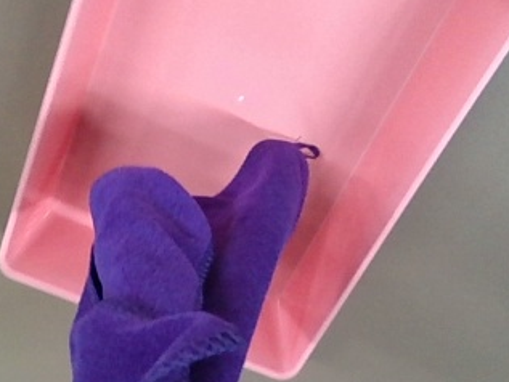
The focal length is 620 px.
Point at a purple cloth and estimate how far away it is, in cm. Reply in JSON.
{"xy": [180, 262], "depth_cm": 21.0}
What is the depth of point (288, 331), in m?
0.512
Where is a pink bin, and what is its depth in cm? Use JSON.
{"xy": [341, 20], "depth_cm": 44.2}
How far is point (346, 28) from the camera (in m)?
0.444
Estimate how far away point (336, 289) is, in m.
0.454
